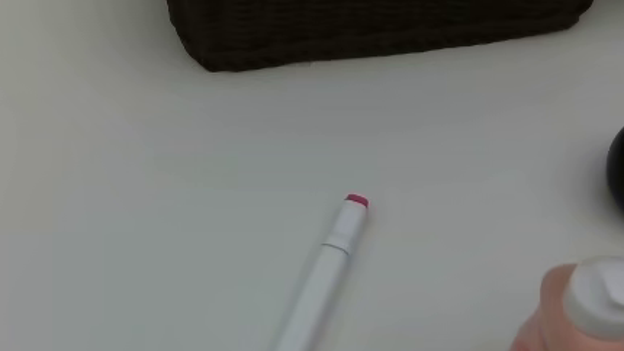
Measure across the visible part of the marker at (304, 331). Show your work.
Actual size ≈ 1.6 cm
Endpoints: (285, 323), (316, 337)
Size in the image = √((316 − 285)² + (337 − 323)²) = 34 px
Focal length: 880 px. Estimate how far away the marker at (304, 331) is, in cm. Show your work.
Distance = focal length × actual size / size in the image = 880 × 1.6 / 34 = 41.4 cm
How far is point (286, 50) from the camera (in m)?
0.487
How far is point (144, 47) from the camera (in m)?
0.513
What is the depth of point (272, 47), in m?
0.481
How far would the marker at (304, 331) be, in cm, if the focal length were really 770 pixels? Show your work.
Distance = focal length × actual size / size in the image = 770 × 1.6 / 34 = 36.2 cm
